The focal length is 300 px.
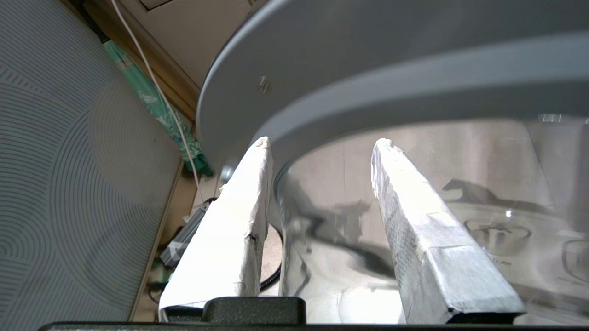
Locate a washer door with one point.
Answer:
[367,60]

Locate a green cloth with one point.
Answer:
(156,105)

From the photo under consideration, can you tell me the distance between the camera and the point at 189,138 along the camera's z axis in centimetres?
123.6
